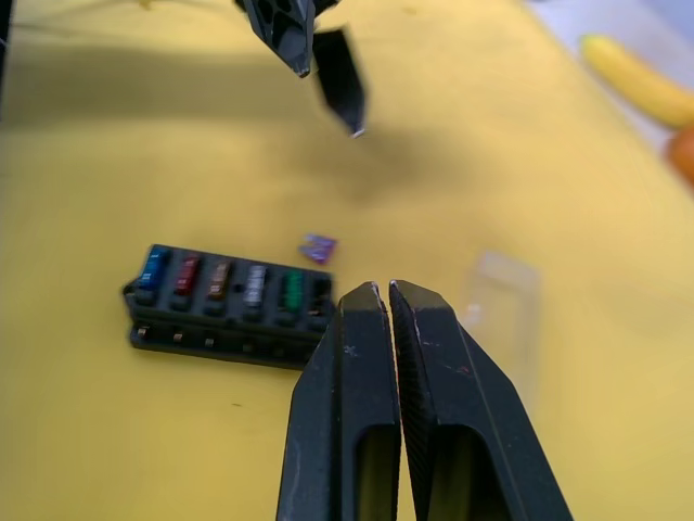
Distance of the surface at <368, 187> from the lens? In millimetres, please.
Roughly 271 millimetres.
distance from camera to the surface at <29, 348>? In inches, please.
7.0 inches.
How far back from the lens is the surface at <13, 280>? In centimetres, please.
19.1 centimetres, roughly.
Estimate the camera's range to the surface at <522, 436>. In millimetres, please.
Roughly 60 millimetres.
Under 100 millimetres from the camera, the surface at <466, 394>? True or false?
True
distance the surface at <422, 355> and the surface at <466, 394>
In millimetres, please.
About 9 millimetres apart.
